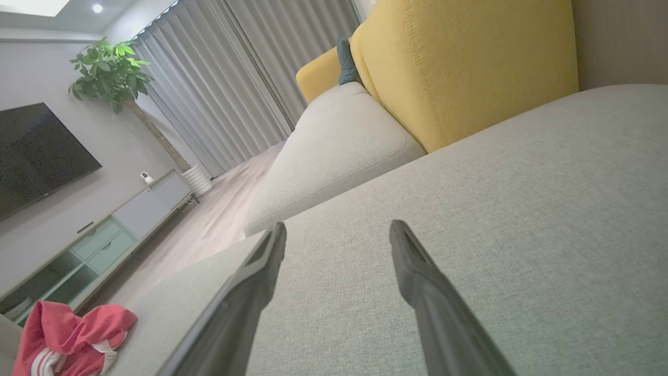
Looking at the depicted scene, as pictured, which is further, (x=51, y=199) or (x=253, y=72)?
(x=253, y=72)

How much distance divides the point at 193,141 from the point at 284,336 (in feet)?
14.556

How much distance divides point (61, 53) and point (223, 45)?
174.8cm

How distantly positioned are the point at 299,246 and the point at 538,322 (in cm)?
29.4

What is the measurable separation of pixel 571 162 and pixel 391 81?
1.952 ft

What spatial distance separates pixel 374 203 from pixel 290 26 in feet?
12.143

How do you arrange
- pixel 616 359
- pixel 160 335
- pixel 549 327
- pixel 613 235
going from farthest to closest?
pixel 160 335
pixel 613 235
pixel 549 327
pixel 616 359

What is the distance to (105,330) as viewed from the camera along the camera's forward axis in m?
0.428

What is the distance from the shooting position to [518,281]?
0.651 ft

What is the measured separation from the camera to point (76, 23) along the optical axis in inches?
109.91

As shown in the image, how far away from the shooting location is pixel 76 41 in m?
2.839

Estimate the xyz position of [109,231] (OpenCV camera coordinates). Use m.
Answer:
(-1.883, 0.183, 2.101)

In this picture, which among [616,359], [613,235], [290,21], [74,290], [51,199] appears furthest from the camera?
[290,21]

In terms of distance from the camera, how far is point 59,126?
7.512ft

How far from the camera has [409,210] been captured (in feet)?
1.081

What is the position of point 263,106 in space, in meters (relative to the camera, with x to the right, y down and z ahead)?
(-1.014, -1.484, 3.683)

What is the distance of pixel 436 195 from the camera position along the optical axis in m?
0.331

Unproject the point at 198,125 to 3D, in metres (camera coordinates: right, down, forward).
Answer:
(-2.052, -1.266, 3.851)

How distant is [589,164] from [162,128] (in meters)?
4.521

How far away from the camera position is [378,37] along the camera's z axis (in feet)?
2.314

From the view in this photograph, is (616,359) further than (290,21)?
No

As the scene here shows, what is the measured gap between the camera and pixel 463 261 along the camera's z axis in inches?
9.20
